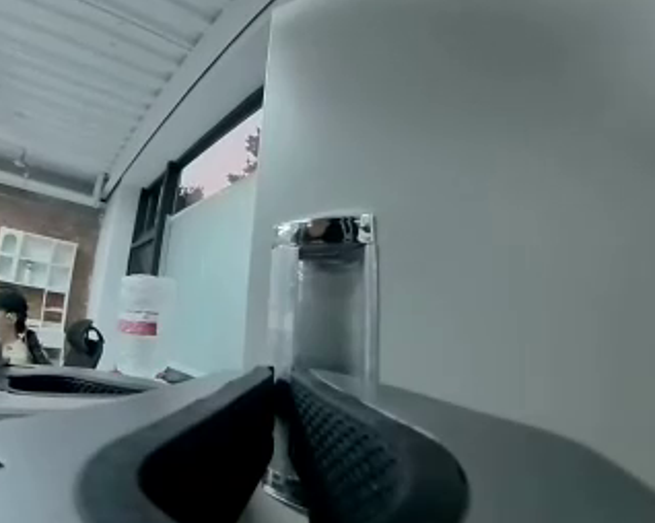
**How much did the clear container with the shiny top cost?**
The photo doesn't show what it cost, so I can't tell.

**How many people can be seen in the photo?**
One person can be seen, at the left edge.

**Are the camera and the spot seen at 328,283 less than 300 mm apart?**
yes

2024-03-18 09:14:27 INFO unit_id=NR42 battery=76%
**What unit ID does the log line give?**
NR42

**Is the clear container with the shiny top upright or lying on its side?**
It is standing upright.

